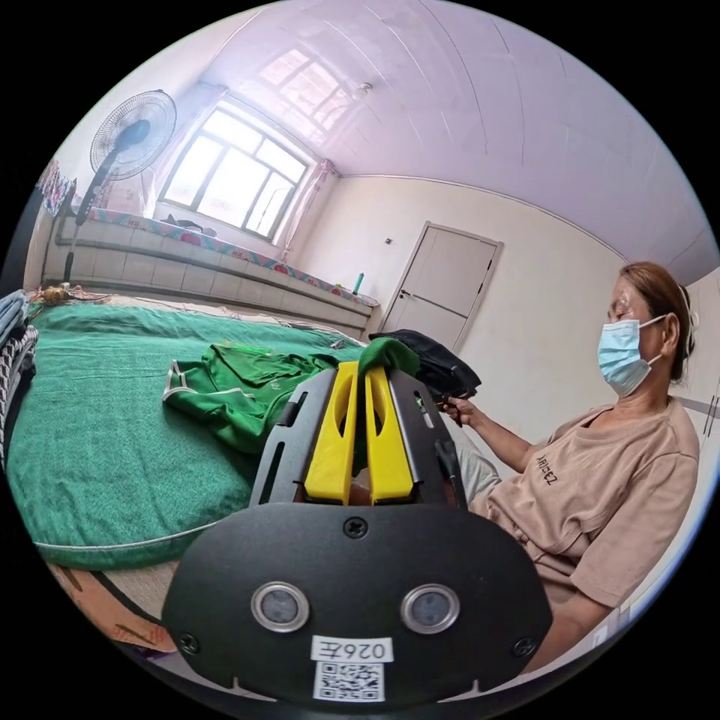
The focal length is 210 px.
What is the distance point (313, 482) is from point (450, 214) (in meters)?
3.875

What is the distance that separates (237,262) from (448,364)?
1.763 metres

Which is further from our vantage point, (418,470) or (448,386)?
(448,386)

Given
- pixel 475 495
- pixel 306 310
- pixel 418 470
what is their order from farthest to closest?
pixel 306 310, pixel 475 495, pixel 418 470

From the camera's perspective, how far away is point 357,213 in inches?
137.75

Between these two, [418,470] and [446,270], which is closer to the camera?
[418,470]

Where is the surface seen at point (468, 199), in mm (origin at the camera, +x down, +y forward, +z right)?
(-2706, 2534, 1708)

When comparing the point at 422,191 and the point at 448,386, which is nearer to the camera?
the point at 448,386

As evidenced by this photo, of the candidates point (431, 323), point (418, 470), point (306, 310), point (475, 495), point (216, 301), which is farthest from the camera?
point (431, 323)

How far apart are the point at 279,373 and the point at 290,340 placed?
0.401 metres

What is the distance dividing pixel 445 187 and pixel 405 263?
1.647 meters

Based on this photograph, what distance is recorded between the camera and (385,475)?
66 millimetres

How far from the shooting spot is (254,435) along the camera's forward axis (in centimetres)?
28.4

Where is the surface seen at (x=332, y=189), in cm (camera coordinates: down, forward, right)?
(-397.6, 375.3, -68.8)

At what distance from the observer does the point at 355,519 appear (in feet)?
0.160

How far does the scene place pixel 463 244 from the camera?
2651 mm

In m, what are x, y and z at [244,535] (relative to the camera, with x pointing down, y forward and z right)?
(0.046, 0.041, -0.032)

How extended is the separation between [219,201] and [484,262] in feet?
14.667

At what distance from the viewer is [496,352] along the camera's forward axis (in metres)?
2.533

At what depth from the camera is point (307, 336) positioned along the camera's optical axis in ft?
3.706

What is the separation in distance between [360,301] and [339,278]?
0.990 meters

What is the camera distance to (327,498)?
0.061 metres

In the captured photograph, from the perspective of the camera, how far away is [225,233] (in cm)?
284.7
